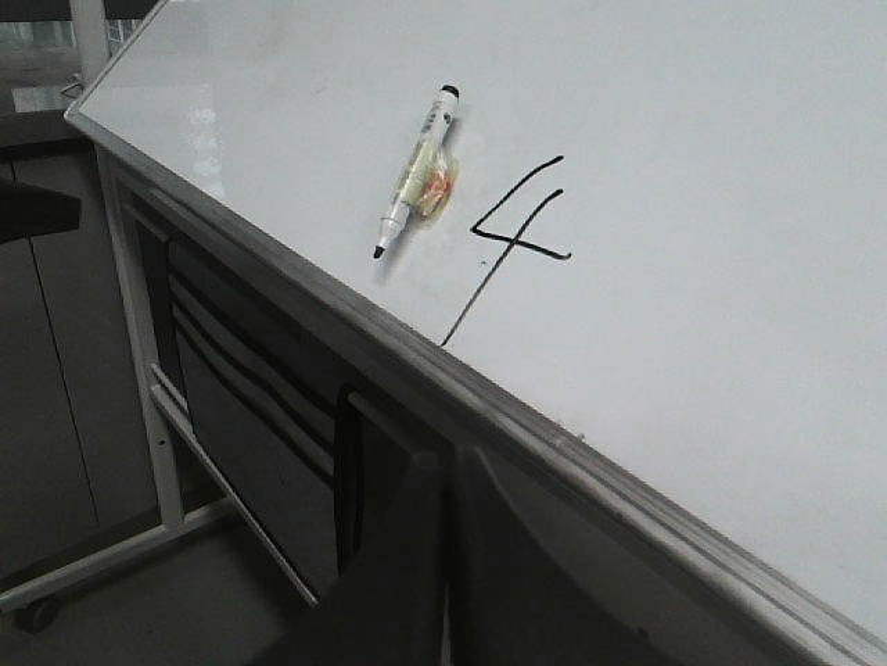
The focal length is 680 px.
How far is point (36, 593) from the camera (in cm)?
118.6
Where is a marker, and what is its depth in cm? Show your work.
Position in the image: (413, 176)
Opposite edges: (379, 257), (454, 87)
Size in the image = √((454 - 379)² + (257 - 87)²) = 186 px
Physical size ≈ 12.6 cm
Depth = focal length × physical size / size in the image = 680 × 12.6 / 186 = 46.1 cm
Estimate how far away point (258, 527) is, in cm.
83.5
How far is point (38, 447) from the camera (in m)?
1.085
